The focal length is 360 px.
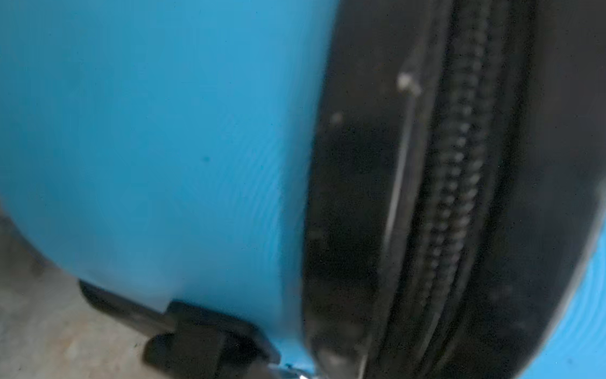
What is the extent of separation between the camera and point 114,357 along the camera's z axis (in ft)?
0.46

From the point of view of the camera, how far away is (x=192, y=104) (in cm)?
5.9

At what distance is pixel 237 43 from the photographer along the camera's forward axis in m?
0.06

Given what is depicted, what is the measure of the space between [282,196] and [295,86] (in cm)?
1.6

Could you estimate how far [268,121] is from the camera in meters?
0.06

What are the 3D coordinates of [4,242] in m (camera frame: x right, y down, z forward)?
(-0.078, 0.013, 0.098)

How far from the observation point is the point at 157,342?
0.265 feet

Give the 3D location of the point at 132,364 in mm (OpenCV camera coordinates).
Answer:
(-73, 70, 153)

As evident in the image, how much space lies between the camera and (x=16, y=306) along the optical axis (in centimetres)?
10.2

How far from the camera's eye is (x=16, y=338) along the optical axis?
0.10 meters

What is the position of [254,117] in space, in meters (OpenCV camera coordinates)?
(-0.007, -0.010, 0.057)

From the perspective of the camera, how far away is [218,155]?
59mm

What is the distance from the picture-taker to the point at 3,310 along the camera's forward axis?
0.10 meters
